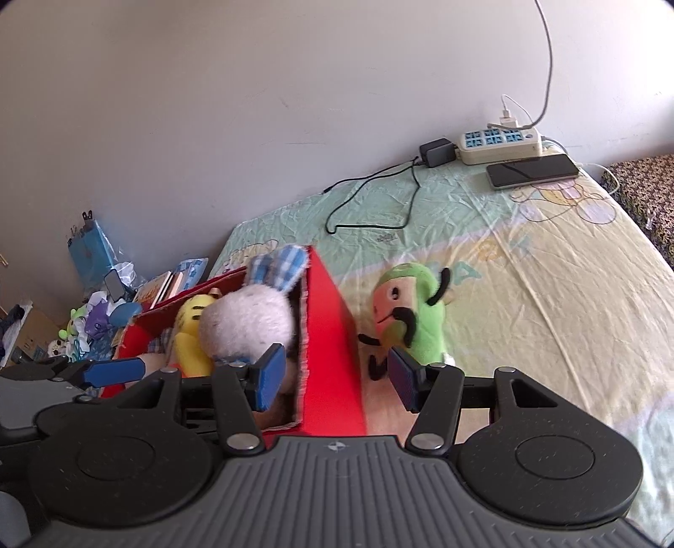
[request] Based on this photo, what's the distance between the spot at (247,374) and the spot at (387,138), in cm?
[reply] 61.8
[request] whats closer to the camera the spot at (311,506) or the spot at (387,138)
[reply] spot at (311,506)
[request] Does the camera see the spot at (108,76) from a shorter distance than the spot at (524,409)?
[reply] No.
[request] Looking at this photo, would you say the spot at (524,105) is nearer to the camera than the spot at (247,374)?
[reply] No.
